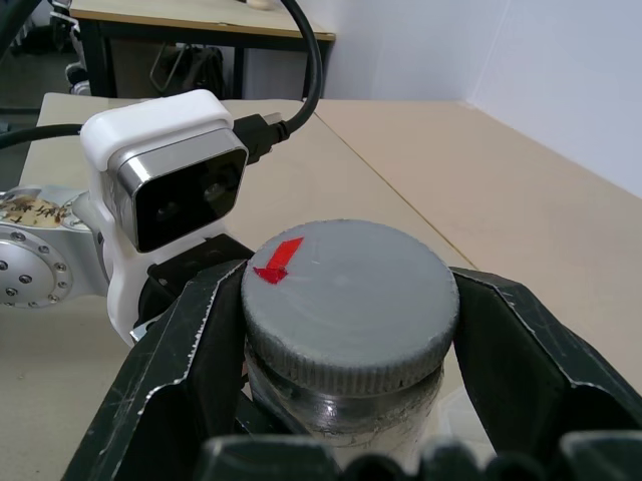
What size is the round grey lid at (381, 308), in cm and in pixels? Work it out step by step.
Physical size ≈ 4.4 cm
Edge pixels: (244, 308), (457, 308)
Size in pixels = 457 - 244 = 213 px
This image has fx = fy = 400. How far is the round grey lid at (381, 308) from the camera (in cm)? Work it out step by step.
Depth = focal length × physical size / size in pixels = 400 × 4.4 / 213 = 8.3 cm
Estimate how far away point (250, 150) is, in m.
0.154
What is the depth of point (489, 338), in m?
0.077
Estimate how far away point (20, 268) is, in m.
0.192
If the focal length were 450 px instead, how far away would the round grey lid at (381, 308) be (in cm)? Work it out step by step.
Depth = focal length × physical size / size in pixels = 450 × 4.4 / 213 = 9.3 cm
